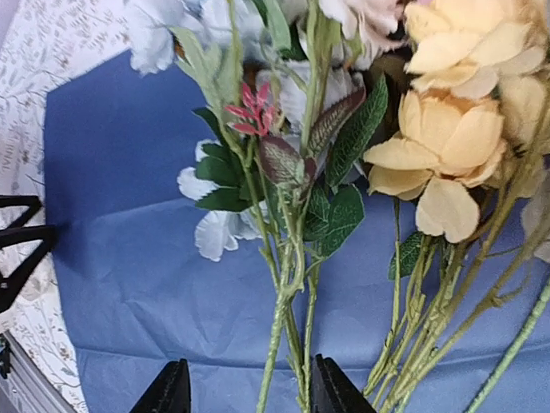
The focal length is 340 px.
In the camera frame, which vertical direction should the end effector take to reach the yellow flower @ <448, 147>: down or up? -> up
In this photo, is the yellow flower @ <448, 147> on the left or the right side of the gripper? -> right
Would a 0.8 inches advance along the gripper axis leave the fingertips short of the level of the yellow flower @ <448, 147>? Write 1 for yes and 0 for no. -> 1
